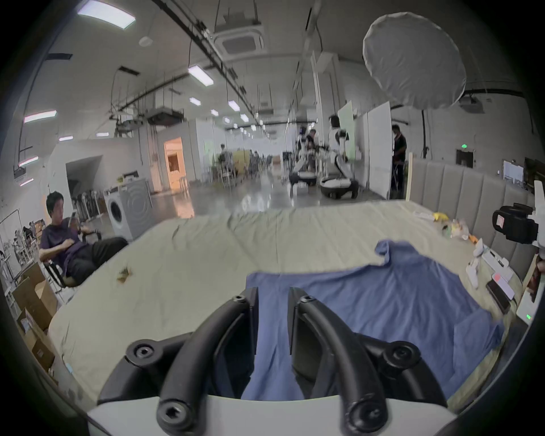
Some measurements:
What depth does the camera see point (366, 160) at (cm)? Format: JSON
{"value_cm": 314.4}
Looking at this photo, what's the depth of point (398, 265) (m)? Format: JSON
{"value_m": 0.413}
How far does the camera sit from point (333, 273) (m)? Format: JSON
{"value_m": 0.445}
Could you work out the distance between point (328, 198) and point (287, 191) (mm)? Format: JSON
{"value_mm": 1209}
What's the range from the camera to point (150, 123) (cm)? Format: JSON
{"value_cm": 467.1}
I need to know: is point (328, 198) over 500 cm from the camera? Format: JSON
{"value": false}
